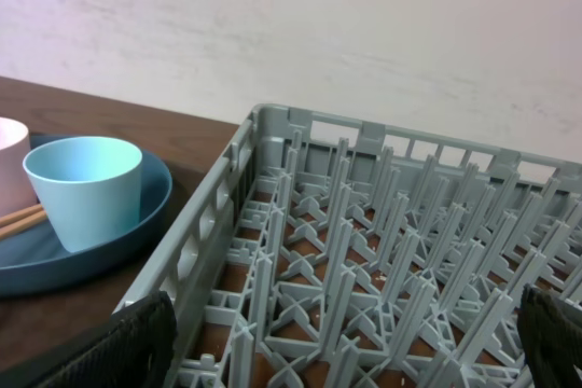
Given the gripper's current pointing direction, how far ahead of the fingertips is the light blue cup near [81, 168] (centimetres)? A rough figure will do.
about 20 centimetres
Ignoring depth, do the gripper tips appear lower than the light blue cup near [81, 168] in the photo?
yes
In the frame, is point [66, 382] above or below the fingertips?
below
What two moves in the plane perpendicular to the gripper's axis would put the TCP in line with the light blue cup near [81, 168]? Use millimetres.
218 millimetres left and 32 millimetres down
